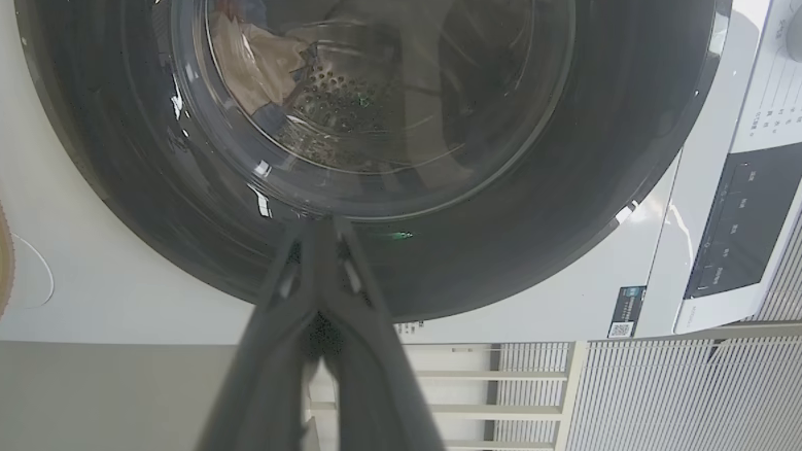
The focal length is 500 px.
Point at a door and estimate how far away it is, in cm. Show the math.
Location: (86, 90)
Edge pixels: (24, 50), (705, 50)
Size in the image = 705 − 24 = 681 px
Real size ≈ 47.6 cm
Depth = focal length × real size ÷ size in the image = 500 × 47.6 ÷ 681 = 34.9 cm
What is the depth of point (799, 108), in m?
0.393
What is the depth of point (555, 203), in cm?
40.3
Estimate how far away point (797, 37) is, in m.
0.362
